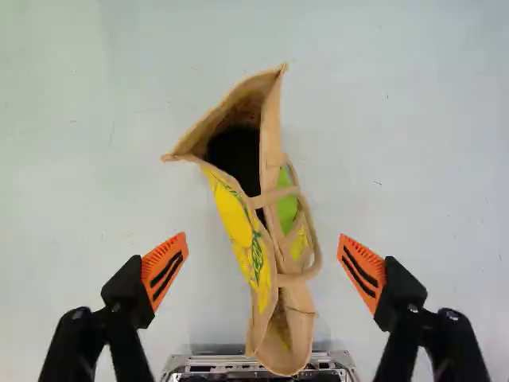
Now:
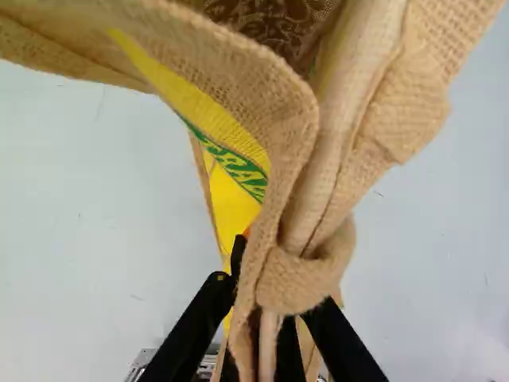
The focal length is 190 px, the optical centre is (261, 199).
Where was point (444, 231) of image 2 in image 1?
[449, 211]
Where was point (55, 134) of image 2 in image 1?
[73, 165]
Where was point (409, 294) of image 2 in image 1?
[423, 278]
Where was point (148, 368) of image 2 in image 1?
on the gripper
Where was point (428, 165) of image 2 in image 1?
[423, 149]
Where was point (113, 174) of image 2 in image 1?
[128, 194]
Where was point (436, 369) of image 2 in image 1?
hidden
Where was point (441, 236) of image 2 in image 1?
[446, 217]
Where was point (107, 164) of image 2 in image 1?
[122, 186]
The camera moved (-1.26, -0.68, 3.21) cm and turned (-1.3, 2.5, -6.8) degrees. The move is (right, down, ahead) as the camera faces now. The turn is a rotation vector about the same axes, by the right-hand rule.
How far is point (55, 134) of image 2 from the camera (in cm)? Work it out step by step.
Same point in image 1: (73, 165)
Lens distortion: too large to triangulate
Depth by eye ~ 51.9 cm
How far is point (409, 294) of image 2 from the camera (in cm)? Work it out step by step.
Same point in image 1: (423, 278)
Lens distortion: small
Without the rotation = (423, 278) rotated by (1.3, -2.5, 6.8) degrees = (398, 288)
Shift in x = 398 - 409 = -11 px
Pixels from centre = 398 - 261 = 137 px
Depth = (focal length * move right - pixels from centre * move ahead) / shift = (190 * (-1.26) - 137 * 3.21) / (-11) = (-239.4 - 439.77) / (-11) = -679.17 / (-11) = 61.7 cm
